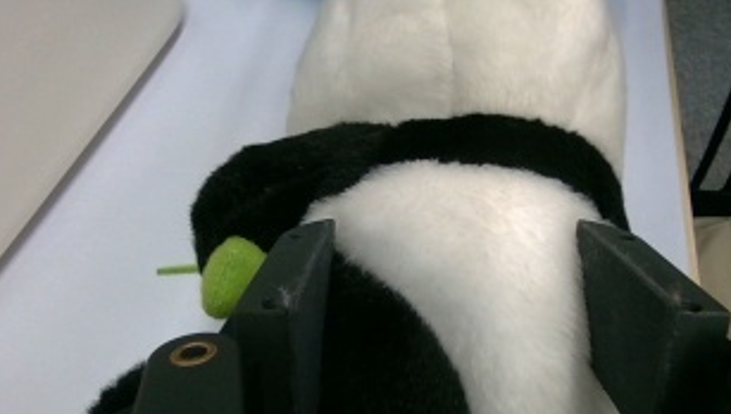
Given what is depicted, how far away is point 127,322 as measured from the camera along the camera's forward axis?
25.5 centimetres

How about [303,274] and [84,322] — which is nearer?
[303,274]

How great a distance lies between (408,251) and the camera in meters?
0.125

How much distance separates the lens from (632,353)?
7.7cm

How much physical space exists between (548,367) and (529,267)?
19 mm

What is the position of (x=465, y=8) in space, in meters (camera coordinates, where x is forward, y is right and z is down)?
(0.162, 0.032, -0.062)

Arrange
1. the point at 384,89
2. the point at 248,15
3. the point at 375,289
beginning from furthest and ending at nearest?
the point at 248,15
the point at 384,89
the point at 375,289

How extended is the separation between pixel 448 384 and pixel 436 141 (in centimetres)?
7.5

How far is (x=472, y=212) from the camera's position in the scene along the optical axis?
126 millimetres

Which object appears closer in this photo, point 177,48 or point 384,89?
point 384,89

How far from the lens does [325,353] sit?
0.096m

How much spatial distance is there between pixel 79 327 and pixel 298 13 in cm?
22.2

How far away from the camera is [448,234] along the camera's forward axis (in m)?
0.123

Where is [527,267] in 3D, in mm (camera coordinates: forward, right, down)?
(96, 31, 12)

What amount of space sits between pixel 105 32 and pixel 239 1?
0.095 metres

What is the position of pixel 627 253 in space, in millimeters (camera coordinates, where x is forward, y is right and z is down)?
(84, 44, 8)

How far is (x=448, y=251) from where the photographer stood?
0.121 meters

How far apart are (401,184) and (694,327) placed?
0.083 meters

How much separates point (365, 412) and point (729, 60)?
1400 millimetres

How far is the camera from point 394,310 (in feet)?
0.391

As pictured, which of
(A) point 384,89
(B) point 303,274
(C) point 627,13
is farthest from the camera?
(C) point 627,13

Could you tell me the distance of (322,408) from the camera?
0.091 metres

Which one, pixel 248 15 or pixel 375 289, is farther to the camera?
pixel 248 15
